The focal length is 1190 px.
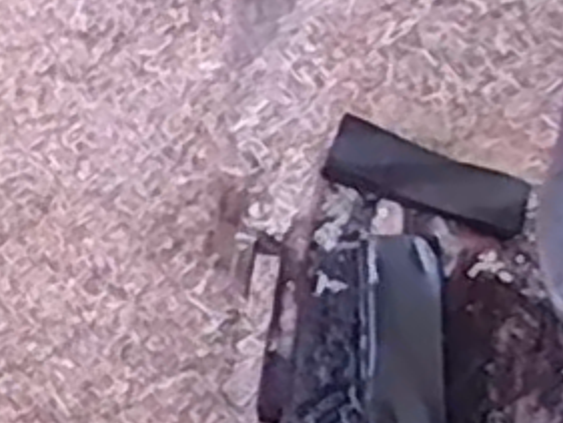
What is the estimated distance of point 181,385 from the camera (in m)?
1.393

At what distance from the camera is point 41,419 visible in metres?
1.441

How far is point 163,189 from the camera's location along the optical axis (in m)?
1.320

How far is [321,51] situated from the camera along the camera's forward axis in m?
1.009

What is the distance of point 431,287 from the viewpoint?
2.855ft

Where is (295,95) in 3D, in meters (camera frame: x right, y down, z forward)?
(0.010, -0.097, 1.018)

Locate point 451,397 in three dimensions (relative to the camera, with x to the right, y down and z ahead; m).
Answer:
(0.117, 0.131, 0.851)

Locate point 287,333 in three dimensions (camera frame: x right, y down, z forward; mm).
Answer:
(4, 95, 926)

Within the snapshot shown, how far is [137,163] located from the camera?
1334mm

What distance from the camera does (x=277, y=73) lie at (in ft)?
3.413

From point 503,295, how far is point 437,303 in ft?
0.230

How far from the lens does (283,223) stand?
3.252 ft

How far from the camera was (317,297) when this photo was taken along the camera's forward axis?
90.8 cm
